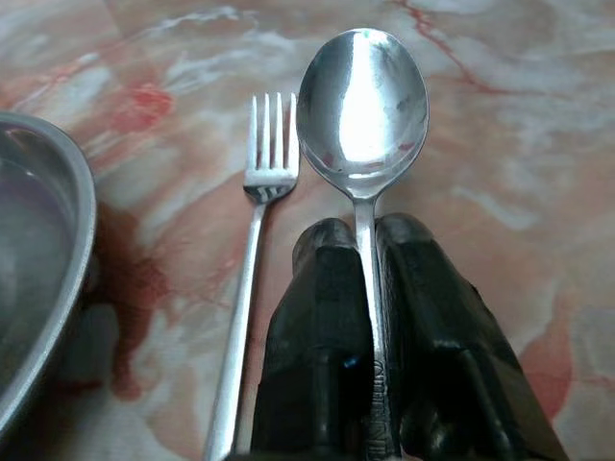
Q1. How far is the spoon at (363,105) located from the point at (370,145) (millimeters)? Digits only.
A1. 13

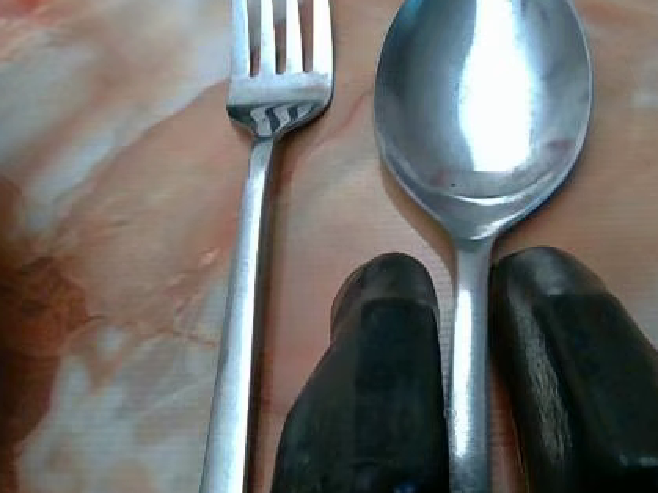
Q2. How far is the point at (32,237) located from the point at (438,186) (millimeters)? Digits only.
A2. 84

